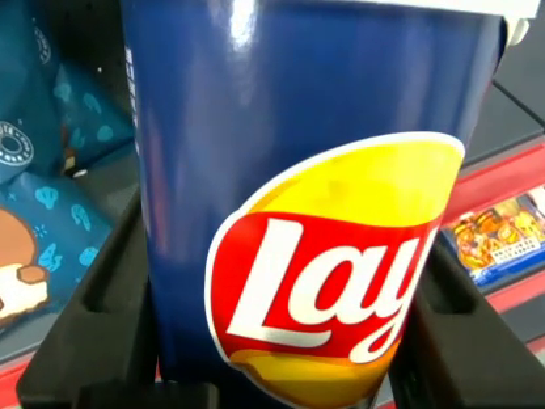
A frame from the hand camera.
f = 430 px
> Report the depth value at pixel column 178, row 260. A rough figure will do.
approx. 2 in
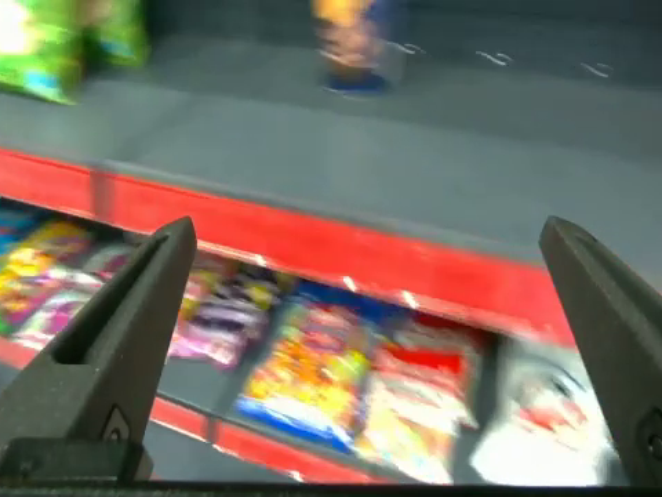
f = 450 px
> Report the depth value at pixel column 457, row 54. A rough figure will do.
approx. 19 in
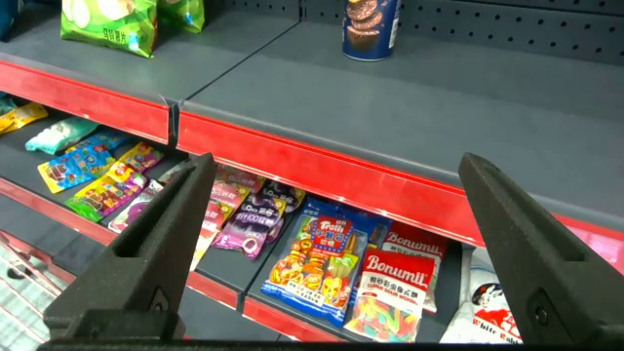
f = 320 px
> Report the depth value at pixel column 175, row 76. A rough figure will do.
approx. 14 in
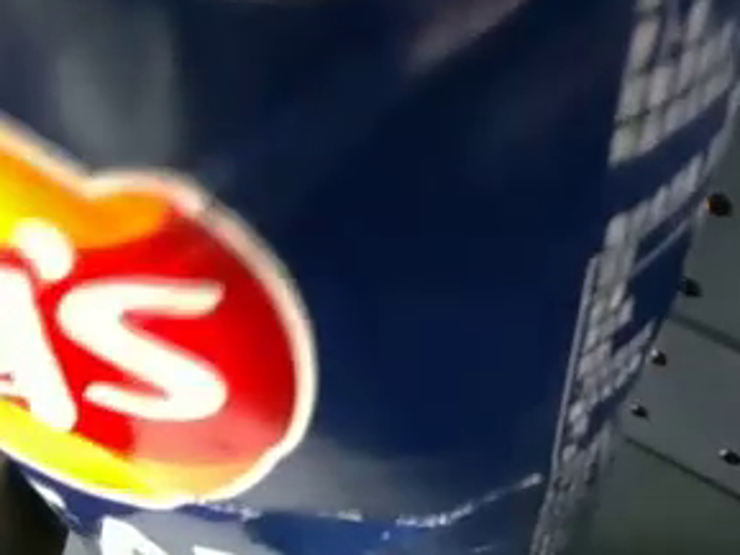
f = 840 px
> Report the depth value at pixel column 672, row 400. A rough figure will do.
approx. 8 in
